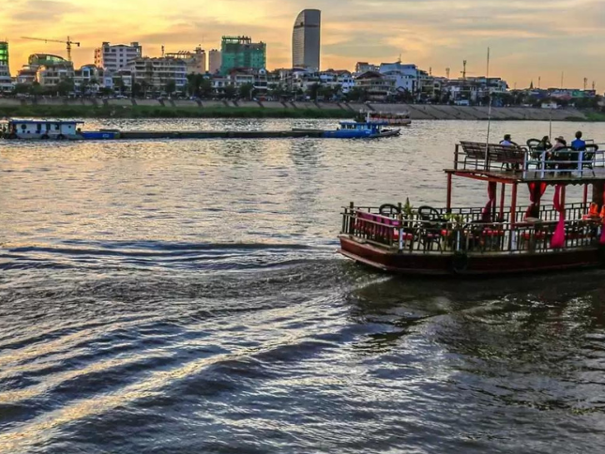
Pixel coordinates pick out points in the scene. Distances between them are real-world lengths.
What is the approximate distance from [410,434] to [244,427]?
2.86m

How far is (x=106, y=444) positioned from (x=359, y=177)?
48587 mm

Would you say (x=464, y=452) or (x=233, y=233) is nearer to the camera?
(x=464, y=452)

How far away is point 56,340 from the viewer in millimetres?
17493

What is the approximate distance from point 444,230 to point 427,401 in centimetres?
979

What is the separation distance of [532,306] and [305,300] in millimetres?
6320

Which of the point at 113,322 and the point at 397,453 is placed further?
the point at 113,322

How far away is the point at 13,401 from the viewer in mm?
14011

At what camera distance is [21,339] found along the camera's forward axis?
57.3 ft

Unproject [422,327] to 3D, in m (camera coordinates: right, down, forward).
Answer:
(2.98, 2.52, 19.92)

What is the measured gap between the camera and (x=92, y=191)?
46.6 metres

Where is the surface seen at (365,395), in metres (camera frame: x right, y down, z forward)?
(1.20, 3.25, 15.34)

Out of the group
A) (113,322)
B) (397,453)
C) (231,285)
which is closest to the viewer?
(397,453)

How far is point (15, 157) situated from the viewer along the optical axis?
6988 cm

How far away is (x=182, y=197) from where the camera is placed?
44608mm

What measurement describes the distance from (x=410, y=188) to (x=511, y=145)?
96.1 feet

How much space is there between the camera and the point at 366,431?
13.7 meters

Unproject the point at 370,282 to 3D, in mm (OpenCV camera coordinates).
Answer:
(2053, 1687, 24051)

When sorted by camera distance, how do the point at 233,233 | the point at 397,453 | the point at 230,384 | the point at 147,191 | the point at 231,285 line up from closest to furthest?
1. the point at 397,453
2. the point at 230,384
3. the point at 231,285
4. the point at 233,233
5. the point at 147,191

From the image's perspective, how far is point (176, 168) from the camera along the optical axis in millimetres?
63049

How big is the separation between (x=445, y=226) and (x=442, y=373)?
807cm

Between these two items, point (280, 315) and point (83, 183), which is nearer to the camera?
point (280, 315)

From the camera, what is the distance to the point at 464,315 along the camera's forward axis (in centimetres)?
2109
